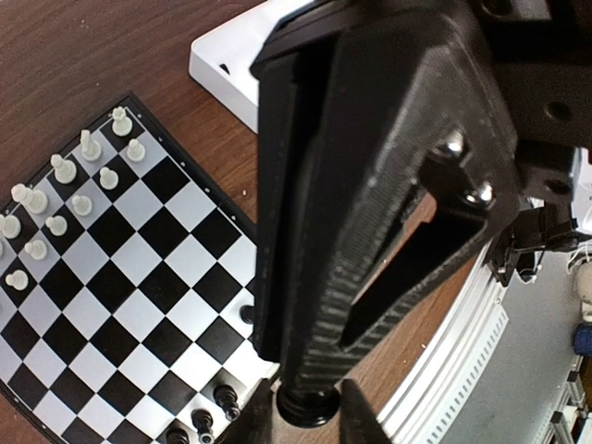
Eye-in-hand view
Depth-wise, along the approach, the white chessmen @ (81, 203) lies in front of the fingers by 132 mm.
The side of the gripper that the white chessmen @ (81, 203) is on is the left.
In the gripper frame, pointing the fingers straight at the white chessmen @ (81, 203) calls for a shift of 181 mm to the left and 21 mm up.
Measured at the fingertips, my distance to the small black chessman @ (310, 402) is 14 mm.
